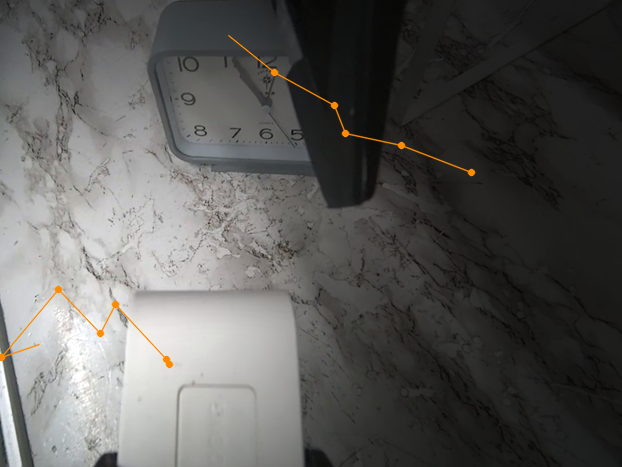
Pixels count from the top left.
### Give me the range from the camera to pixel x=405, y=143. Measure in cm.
34.7

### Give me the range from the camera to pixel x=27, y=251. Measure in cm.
27.7

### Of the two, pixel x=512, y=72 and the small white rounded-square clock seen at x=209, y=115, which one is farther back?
pixel x=512, y=72

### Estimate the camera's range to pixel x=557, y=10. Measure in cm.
41.8

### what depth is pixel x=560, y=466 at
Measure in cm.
26.4

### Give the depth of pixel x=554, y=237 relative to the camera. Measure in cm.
32.4

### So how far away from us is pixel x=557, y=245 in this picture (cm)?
32.2

